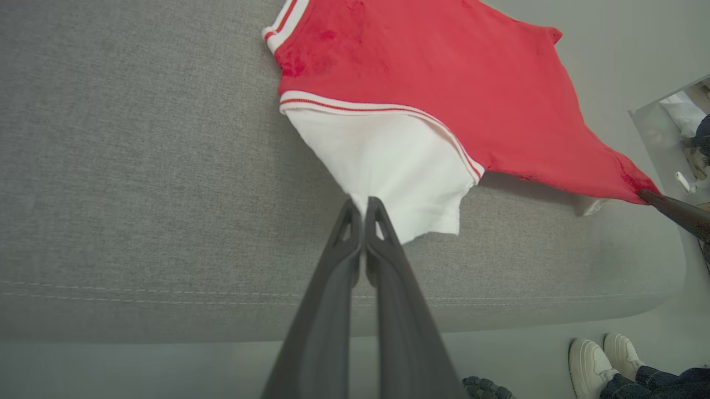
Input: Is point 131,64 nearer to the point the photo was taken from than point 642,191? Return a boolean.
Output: true
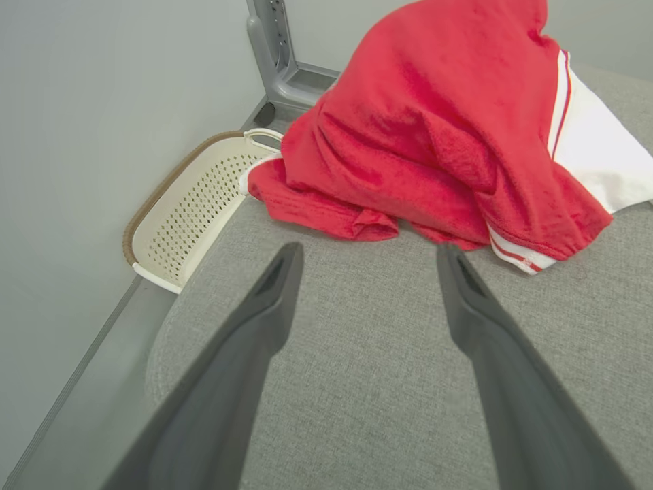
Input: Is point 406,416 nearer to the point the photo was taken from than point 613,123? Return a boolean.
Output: true
